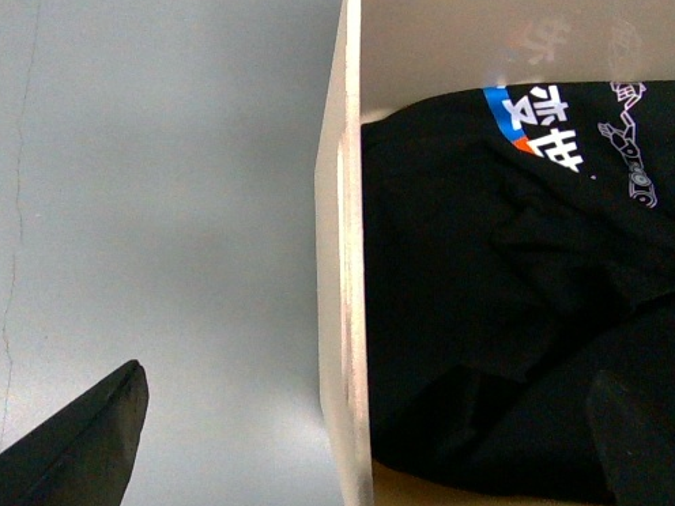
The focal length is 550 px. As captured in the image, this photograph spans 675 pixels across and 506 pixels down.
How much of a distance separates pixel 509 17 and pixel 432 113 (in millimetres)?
77

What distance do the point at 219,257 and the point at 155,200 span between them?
0.175 feet

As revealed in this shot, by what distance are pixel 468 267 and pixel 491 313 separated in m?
0.030

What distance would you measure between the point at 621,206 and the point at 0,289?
0.373 metres

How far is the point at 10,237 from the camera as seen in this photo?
0.321 meters

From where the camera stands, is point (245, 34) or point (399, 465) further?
point (245, 34)

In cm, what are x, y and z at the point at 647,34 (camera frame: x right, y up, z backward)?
(15.6, 11.0, -28.6)

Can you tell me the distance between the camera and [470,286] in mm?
317

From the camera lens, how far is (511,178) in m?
0.328

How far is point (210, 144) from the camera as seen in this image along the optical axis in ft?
1.130

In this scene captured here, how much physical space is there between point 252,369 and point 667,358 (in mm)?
231

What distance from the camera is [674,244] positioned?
32.6 centimetres

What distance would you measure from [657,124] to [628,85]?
0.029 meters

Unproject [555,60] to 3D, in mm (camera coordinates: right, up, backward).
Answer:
(120, 106, -309)

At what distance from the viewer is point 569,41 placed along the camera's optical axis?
291 mm

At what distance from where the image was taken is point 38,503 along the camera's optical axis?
65 millimetres

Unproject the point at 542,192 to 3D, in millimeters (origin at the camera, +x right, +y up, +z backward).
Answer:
(121, 35, -328)

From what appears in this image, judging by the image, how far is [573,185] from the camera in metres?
0.325

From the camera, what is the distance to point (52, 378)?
31.3 cm

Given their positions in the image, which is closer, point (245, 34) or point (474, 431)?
point (474, 431)
